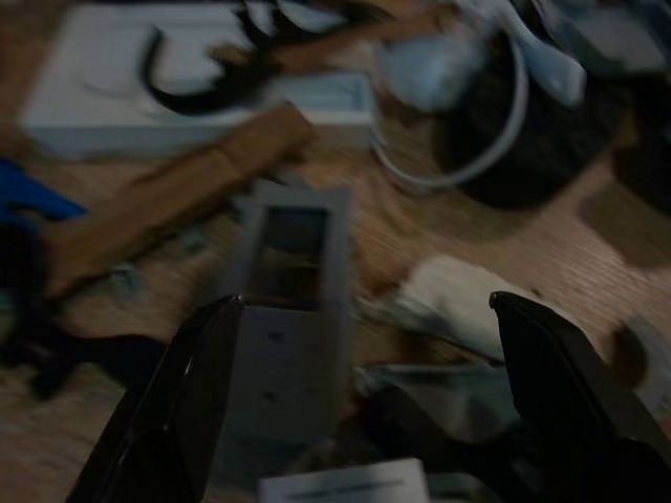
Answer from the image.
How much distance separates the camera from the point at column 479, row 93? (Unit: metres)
0.186 metres
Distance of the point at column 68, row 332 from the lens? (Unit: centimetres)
16.8 centimetres
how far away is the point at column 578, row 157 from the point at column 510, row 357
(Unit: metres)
0.113 metres
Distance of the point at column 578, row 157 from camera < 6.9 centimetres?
no
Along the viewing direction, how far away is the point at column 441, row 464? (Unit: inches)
5.5 inches
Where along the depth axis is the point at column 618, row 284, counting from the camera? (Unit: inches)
6.9 inches
